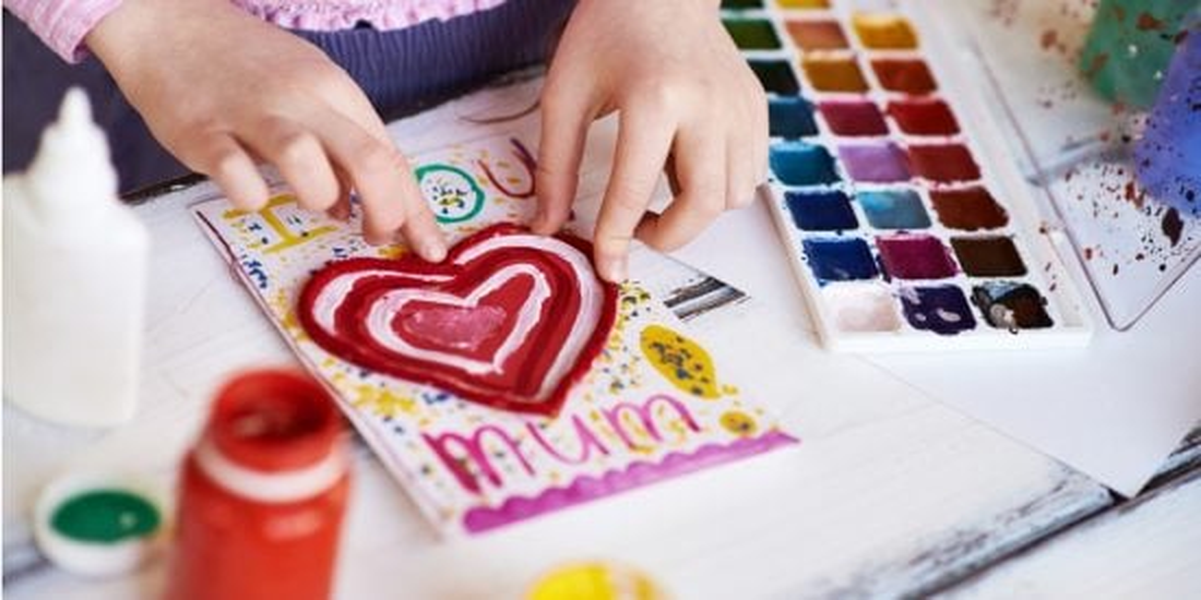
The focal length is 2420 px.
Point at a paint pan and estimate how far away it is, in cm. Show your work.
Location: (968, 208)
Opposite edges: (931, 199), (1007, 217)
Apparent span = sqrt((1007 - 931)^2 + (217 - 199)^2) = 78 px
Physical span: about 2.3 cm
Depth = focal length * physical span / apparent span = 2420 * 2.3 / 78 = 71.4 cm
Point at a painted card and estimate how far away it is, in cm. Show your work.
Location: (472, 439)
Opposite edges: (193, 208), (791, 444)
Apparent span = sqrt((791 - 193)^2 + (444 - 208)^2) = 643 px
Physical span: about 16.5 cm
Depth = focal length * physical span / apparent span = 2420 * 16.5 / 643 = 62.1 cm
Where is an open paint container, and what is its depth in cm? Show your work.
Location: (101, 522)
Opposite edges: (33, 522), (167, 522)
Apparent span = 167 - 33 = 134 px
Physical span: about 3.1 cm
Depth = focal length * physical span / apparent span = 2420 * 3.1 / 134 = 56.0 cm
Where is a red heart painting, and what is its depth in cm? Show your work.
Location: (470, 317)
Opposite edges: (298, 313), (612, 321)
Apparent span = sqrt((612 - 298)^2 + (321 - 313)^2) = 314 px
Physical span: about 8.3 cm
Depth = focal length * physical span / apparent span = 2420 * 8.3 / 314 = 64.0 cm
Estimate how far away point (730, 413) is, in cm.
63.2
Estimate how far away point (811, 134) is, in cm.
74.2
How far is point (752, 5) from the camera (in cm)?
79.8
